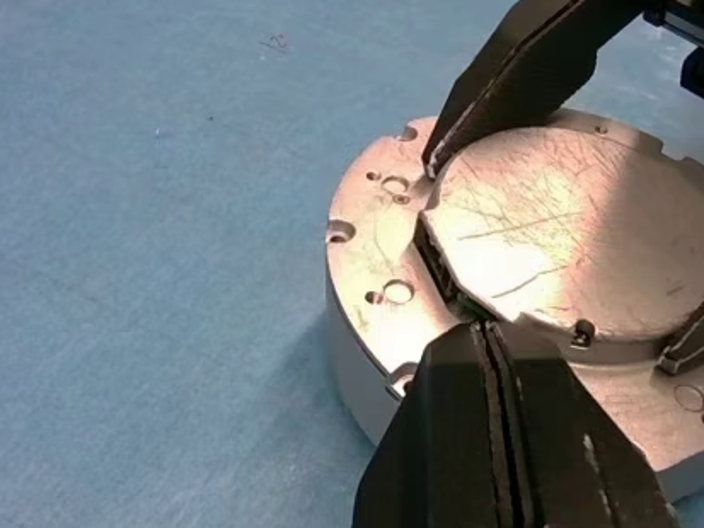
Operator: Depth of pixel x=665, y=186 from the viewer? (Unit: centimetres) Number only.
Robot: 13
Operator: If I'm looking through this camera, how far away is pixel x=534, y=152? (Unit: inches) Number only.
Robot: 5
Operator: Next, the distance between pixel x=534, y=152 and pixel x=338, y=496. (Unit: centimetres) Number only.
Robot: 8
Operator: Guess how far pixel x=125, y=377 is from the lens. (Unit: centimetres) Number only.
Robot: 15
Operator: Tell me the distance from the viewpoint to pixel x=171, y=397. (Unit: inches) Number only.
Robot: 6
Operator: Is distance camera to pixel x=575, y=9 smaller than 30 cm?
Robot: yes
